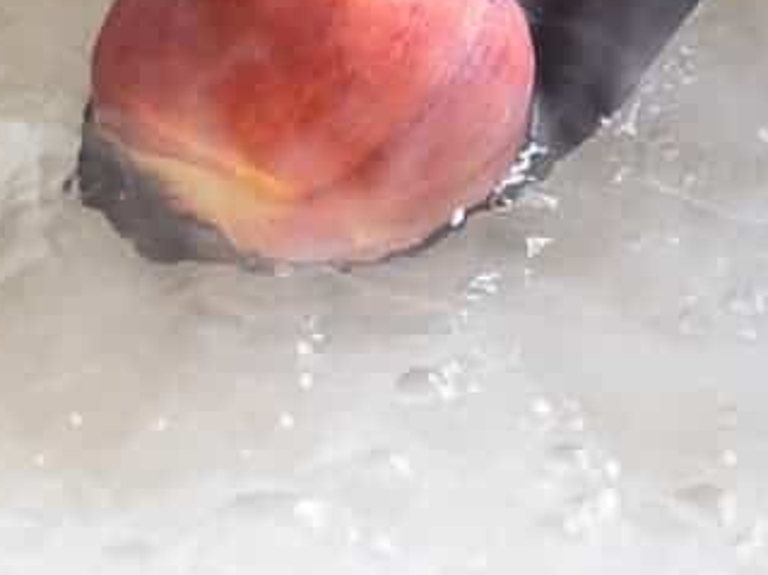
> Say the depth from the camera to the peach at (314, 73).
705 millimetres
